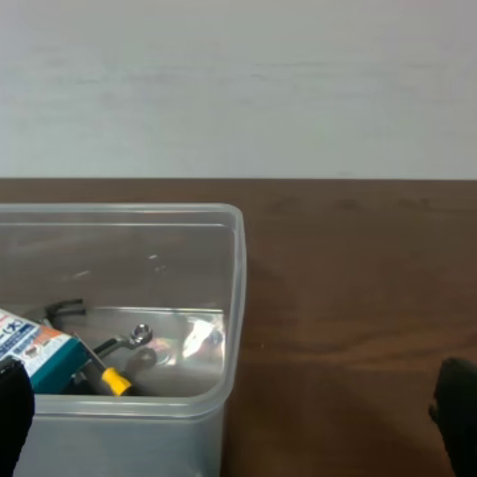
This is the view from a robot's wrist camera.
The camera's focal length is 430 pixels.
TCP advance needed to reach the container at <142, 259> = 248 mm
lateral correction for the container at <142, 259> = left
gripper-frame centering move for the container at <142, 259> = 71 mm to the left; 95 mm down
